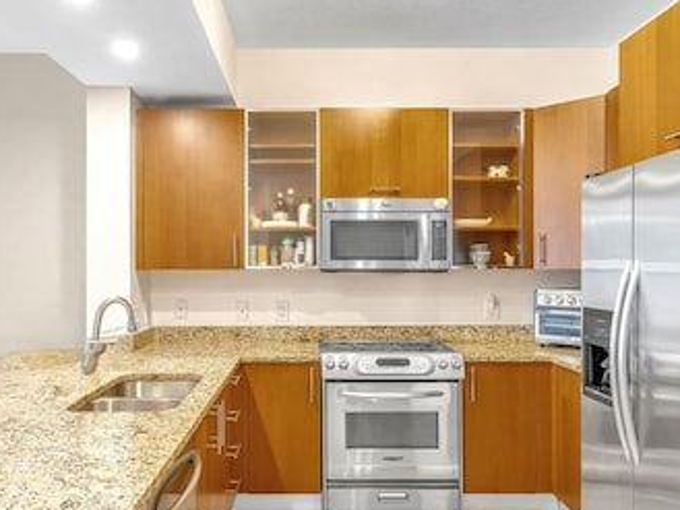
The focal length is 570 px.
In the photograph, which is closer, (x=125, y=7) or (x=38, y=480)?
(x=38, y=480)

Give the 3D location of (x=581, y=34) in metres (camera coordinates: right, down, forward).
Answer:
(1.39, -1.28, 3.46)

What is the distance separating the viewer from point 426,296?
3.69 metres

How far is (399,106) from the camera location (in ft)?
11.9

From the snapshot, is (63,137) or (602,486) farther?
(63,137)

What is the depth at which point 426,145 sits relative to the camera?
337cm

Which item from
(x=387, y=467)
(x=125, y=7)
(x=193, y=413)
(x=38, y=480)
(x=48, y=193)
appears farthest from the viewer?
(x=48, y=193)

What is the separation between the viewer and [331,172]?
10.9 ft

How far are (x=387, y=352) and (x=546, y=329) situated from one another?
0.97 metres

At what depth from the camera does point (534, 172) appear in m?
3.37

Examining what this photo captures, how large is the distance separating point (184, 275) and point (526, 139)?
87.8 inches

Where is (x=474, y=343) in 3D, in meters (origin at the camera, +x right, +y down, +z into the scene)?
(0.81, 0.55, 3.58)

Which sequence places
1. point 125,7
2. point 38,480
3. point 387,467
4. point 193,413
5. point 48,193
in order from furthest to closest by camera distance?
point 48,193 → point 387,467 → point 125,7 → point 193,413 → point 38,480

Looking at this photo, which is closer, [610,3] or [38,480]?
[38,480]

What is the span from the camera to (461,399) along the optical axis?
3.08 metres

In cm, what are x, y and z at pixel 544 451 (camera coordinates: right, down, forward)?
(108, 105, 311)

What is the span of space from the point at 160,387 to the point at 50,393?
1.59ft

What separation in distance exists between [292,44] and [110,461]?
2.79m

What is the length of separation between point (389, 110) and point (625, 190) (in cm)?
159

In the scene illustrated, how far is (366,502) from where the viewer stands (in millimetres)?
3002

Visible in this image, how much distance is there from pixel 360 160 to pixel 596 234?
145cm

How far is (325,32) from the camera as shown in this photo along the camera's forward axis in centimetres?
331

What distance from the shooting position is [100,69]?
2828 millimetres
